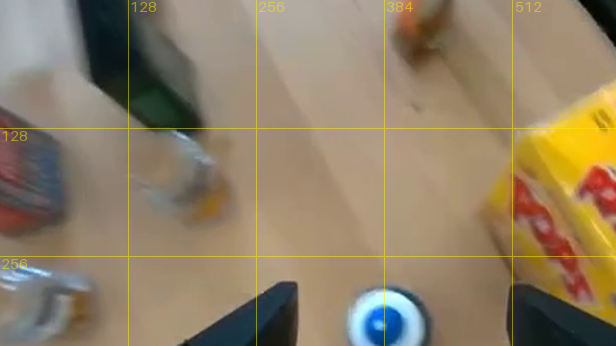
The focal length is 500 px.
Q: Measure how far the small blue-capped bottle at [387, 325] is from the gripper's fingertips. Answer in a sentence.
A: The Euclidean distance from the gripper fingertips to the small blue-capped bottle at [387, 325] is 7.4 centimetres.
